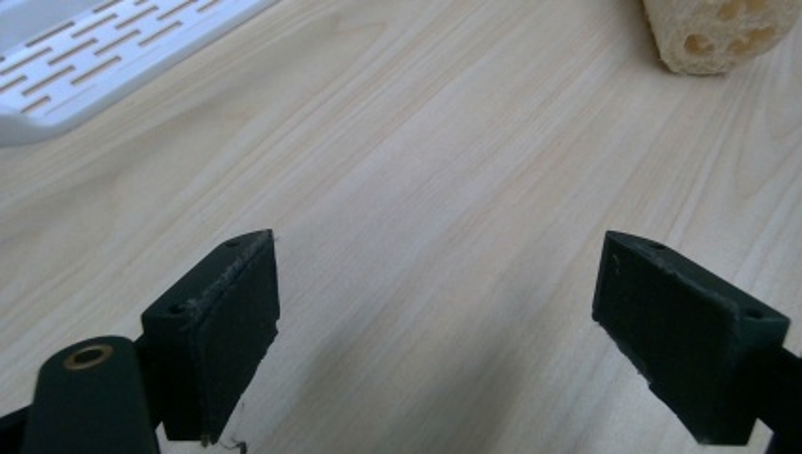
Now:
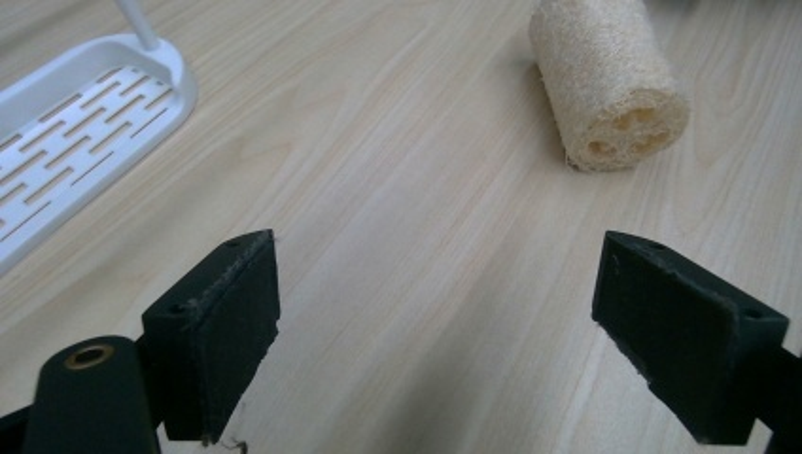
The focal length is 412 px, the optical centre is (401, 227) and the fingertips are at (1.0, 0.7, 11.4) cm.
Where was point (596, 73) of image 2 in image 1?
out of view
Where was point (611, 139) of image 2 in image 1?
[712, 32]
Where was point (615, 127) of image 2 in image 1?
[720, 16]
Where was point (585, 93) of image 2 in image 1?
out of view
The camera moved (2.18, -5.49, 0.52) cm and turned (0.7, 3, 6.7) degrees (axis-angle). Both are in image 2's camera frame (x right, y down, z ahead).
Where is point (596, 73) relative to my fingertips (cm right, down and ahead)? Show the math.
In image 1: out of view, so can't triangulate
Depth by eye ≈ 16.0 cm
Right of the camera = (x − centre x) × depth / focal length = (596 − 401) × 16.0 / 412 = 7.6 cm
Down from the camera = (y − centre y) × depth / focal length = (73 − 227) × 16.0 / 412 = -6.0 cm
Offset = (right, down, depth) − fingertips = (7.6, -6.0, 16.0) − (1.0, 0.7, 11.4) = (6.6, -6.7, 4.6) cm
Between the fingers? no
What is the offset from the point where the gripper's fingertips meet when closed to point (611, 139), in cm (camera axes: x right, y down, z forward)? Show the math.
In image 1: (712, 32)
Lens distortion: small
Corrected for the turn = (712, 32) rotated by (-0.7, -3, -6.7) degrees = (655, 13)
Shift in y = 13 − 139 = -126 px
Pixels from centre = 13 − 227 = -214 px
Depth = (focal length × move down − pixels from centre × move ahead) / shift = (412 × (-5.49) − (-214) × 0.52) / (-126) = (-2261.88 − (-111.28)) / (-126) = -2150.6 / (-126) = 17.1 cm
Right of the camera = (x − centre x) × depth / focal length = (611 − 401) × 17.1 / 412 = 8.7 cm
Down from the camera = (y − centre y) × depth / focal length = (139 − 227) × 17.1 / 412 = -3.7 cm
Offset = (right, down, depth) − fingertips = (8.7, -3.7, 17.1) − (1.0, 0.7, 11.4) = (7.7, -4.4, 5.7) cm
Between the fingers? no
